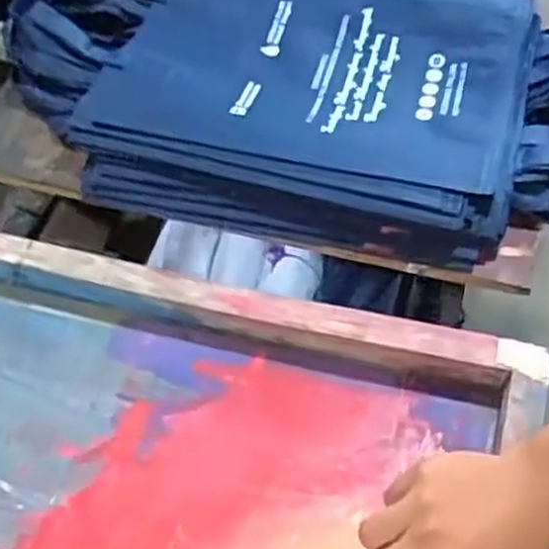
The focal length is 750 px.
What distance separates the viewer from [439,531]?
414mm

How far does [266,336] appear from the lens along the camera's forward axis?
25.57 inches

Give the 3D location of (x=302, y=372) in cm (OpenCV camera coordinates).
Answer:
(2.4, 8.4, 63.3)

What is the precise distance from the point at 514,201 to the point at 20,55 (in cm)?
53.9

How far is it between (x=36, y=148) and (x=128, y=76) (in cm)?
12.3

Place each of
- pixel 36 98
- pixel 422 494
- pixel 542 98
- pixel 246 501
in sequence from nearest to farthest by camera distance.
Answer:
pixel 422 494, pixel 246 501, pixel 542 98, pixel 36 98

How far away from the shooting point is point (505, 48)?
0.773 m

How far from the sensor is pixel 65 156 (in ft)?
2.612

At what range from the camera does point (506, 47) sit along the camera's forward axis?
772 mm

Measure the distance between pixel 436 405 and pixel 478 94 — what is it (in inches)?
13.32

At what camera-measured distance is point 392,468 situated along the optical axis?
23.04 inches

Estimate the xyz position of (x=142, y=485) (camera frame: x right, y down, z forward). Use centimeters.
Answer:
(-10.2, 16.5, 58.7)

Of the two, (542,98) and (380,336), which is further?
(542,98)

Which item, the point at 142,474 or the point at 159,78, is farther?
the point at 159,78

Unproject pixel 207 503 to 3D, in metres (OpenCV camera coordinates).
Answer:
(-0.051, 0.176, 0.575)

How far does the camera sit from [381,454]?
0.593 m

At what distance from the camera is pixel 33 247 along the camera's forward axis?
690 millimetres

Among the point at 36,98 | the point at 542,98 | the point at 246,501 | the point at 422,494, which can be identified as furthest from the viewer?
the point at 36,98

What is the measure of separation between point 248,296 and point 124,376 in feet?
0.422

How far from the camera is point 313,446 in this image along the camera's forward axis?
59.8 centimetres

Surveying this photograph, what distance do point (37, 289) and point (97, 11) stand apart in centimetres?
34.5

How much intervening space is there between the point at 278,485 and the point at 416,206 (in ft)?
0.982
